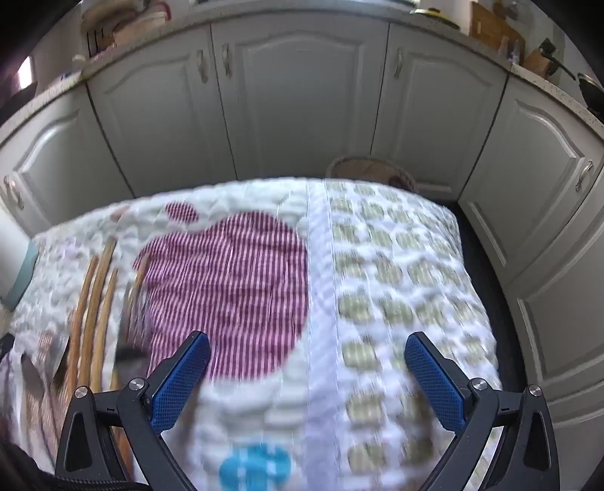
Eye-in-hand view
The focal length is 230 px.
distance from the spot at [170, 275] to the spot at [371, 202]? Use m.
0.149 m
Who's farther from the camera here, the spot at [245, 77] or the spot at [299, 113]?
The spot at [299, 113]
Which lies at a shorter distance from the camera: the spot at [322, 433] or the spot at [170, 275]?
The spot at [322, 433]
Along the viewing direction, how far away is the spot at [167, 129]? Use m.
0.555 m
Does the gap between the lens and the spot at [371, 202] exceed 0.07 m? Yes or no?
Yes
